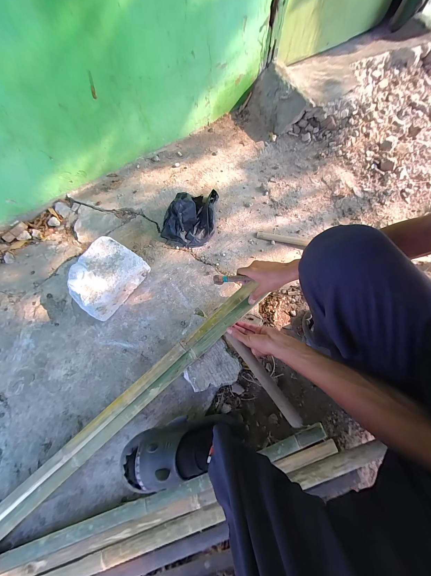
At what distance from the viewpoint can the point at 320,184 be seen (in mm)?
826

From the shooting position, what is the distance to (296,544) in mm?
217

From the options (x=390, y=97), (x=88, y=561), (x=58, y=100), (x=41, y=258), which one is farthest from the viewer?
(x=390, y=97)

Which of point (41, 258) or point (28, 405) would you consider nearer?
point (28, 405)

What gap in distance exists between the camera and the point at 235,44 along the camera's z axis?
2.325 feet

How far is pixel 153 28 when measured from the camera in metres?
0.563

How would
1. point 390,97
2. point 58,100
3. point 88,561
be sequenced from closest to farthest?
point 88,561, point 58,100, point 390,97

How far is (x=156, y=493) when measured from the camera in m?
0.508

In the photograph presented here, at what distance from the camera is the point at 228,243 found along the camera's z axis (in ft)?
2.490

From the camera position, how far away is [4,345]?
2.251 feet

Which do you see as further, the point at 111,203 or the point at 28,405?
the point at 111,203

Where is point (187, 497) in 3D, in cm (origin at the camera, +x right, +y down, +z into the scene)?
(-6.7, 47.3, 50.5)

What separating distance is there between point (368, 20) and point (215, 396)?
2.007 metres

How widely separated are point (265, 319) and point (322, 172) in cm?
66.3

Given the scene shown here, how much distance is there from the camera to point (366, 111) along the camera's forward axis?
2.746ft

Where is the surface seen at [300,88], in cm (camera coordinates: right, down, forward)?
(34.2, -81.4, 79.1)

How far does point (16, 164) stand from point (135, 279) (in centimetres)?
59.0

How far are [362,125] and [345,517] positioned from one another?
3.921 feet

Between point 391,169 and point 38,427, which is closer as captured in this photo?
point 38,427

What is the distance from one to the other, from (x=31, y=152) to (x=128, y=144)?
1.115 feet

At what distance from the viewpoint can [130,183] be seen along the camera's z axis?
84.5 cm

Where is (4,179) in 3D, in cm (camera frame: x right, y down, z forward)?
(-75.7, -39.3, 67.7)

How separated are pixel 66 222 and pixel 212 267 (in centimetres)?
67.1
